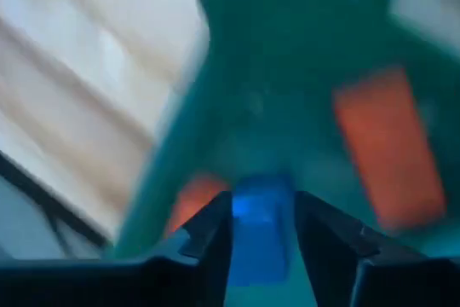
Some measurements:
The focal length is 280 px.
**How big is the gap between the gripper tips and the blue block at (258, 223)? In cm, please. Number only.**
1.0

